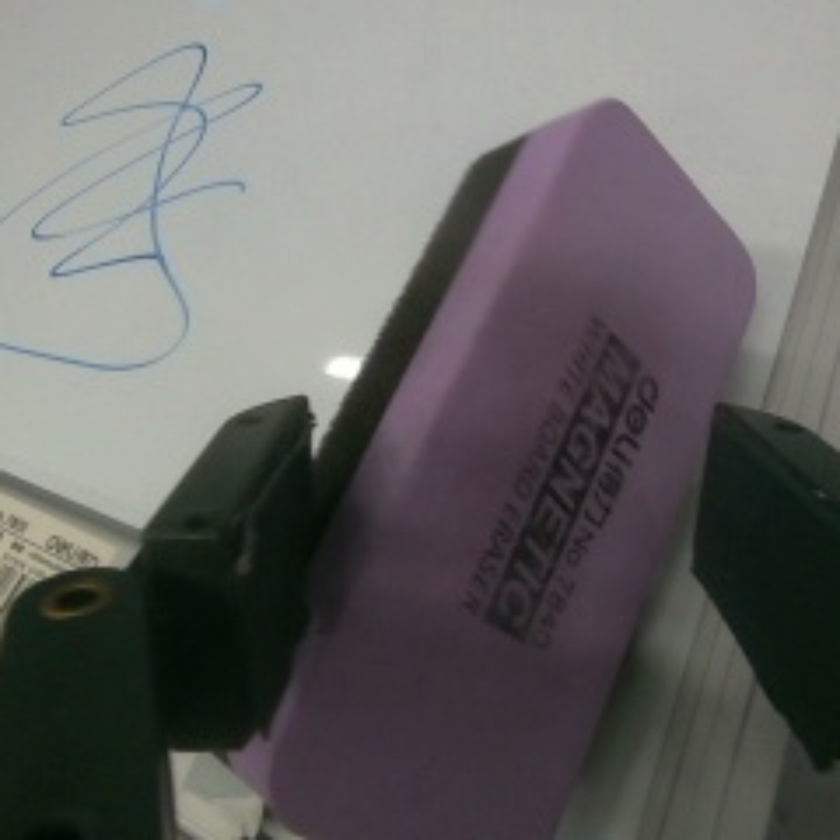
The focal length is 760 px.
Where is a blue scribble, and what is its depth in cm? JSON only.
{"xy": [92, 218], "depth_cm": 24.6}
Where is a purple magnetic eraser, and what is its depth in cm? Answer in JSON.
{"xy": [498, 547], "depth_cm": 9.2}
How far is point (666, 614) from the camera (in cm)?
13.2
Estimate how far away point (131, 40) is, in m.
0.290
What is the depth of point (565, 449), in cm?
9.8
